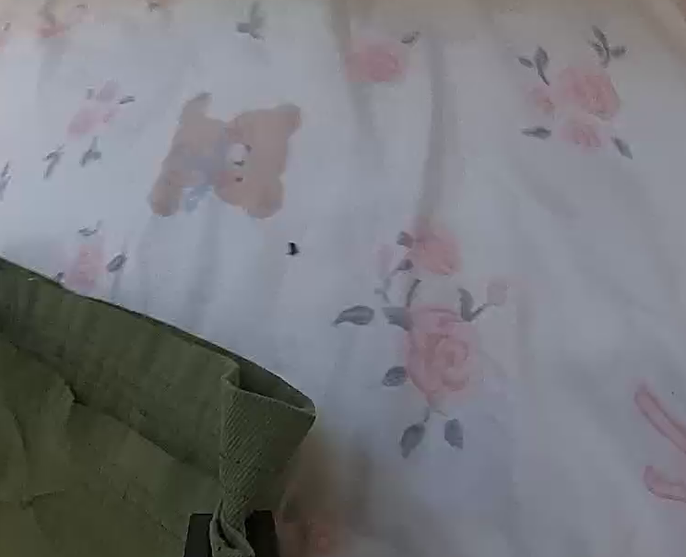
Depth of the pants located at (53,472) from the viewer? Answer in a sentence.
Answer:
The distance between the lens and the pants located at (53,472) is 6.9in.
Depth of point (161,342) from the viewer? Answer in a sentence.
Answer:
The distance between the lens and point (161,342) is 6.8in.
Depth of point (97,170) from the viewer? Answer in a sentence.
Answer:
The distance between the lens and point (97,170) is 8.9in.
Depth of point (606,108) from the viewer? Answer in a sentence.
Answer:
The distance between the lens and point (606,108) is 6.3in.
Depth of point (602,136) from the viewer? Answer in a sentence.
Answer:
The distance between the lens and point (602,136) is 6.1in.
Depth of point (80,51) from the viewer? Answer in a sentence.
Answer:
The distance between the lens and point (80,51) is 10.2in.
